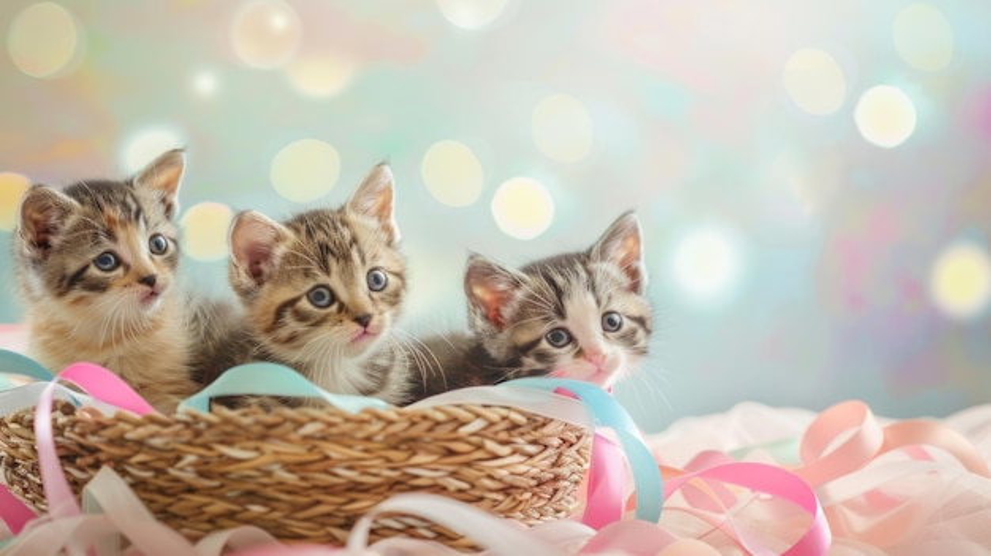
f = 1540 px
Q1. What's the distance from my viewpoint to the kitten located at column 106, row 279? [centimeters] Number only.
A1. 75.9

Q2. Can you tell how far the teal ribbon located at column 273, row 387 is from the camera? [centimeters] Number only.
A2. 68.8

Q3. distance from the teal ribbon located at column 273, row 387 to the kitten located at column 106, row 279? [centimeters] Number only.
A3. 12.5

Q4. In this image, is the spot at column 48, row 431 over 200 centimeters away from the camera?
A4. no

